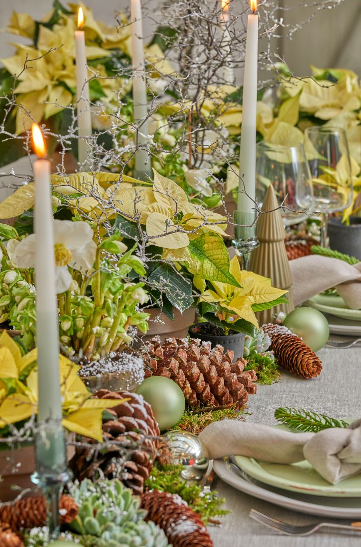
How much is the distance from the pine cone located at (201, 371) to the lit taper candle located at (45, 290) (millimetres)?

362 millimetres

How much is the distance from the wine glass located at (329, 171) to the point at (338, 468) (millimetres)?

845 millimetres

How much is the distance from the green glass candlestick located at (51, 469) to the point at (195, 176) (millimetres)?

630 millimetres

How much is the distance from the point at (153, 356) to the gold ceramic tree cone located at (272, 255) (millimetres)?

309 millimetres

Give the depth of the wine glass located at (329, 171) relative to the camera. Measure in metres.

1.692 metres

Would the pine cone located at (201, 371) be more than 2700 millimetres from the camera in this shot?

no

